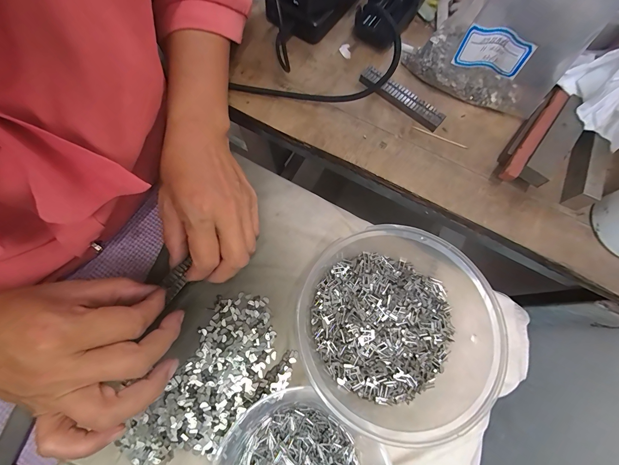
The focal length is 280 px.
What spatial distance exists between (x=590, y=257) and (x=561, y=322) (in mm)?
131

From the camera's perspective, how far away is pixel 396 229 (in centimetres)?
21.5

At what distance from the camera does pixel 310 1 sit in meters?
0.29

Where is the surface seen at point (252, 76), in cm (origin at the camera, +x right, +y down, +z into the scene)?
(-6.1, -16.8, 30.6)

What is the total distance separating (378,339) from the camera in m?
0.20

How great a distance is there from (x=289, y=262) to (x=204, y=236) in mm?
91

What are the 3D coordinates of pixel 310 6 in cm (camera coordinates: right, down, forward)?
(0.1, -23.5, 29.6)

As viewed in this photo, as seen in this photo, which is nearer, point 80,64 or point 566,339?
point 80,64

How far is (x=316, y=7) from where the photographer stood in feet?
0.99

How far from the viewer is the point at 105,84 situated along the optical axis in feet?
0.53

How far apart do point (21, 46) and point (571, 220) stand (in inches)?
16.53

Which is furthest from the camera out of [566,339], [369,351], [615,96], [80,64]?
[566,339]

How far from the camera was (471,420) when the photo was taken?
178mm

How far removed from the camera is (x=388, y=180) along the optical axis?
278 millimetres

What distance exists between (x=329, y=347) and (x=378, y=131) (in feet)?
0.70

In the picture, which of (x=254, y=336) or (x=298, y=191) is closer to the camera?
(x=254, y=336)

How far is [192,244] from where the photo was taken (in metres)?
0.21

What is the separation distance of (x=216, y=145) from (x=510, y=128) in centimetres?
29.8

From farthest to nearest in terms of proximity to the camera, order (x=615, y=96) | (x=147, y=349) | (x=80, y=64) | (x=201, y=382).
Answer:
(x=615, y=96)
(x=201, y=382)
(x=147, y=349)
(x=80, y=64)

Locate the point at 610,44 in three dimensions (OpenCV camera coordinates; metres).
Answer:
(0.267, -0.166, 0.252)

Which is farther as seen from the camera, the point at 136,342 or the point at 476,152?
the point at 476,152

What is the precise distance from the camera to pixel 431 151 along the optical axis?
29.0 centimetres

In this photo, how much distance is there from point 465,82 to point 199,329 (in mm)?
356
